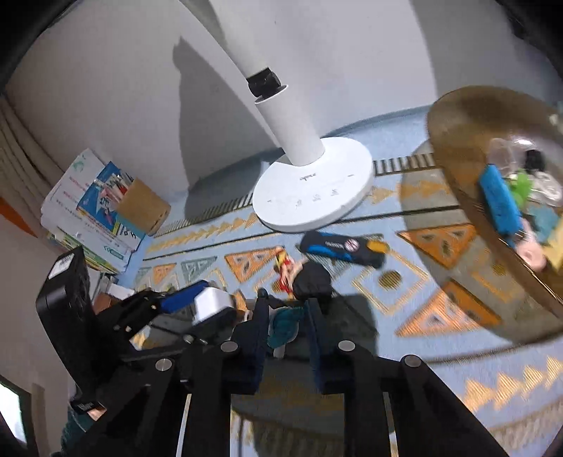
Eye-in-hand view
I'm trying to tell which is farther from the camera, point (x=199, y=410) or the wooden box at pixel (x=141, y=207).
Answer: the wooden box at pixel (x=141, y=207)
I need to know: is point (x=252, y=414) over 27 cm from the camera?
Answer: no
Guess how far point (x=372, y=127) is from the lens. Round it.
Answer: 26 cm
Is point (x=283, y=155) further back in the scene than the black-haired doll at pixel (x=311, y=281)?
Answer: yes
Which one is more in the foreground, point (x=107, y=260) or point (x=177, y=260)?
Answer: point (x=177, y=260)
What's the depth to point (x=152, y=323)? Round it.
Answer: 27 cm
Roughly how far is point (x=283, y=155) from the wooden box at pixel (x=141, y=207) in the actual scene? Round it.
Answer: 34 cm
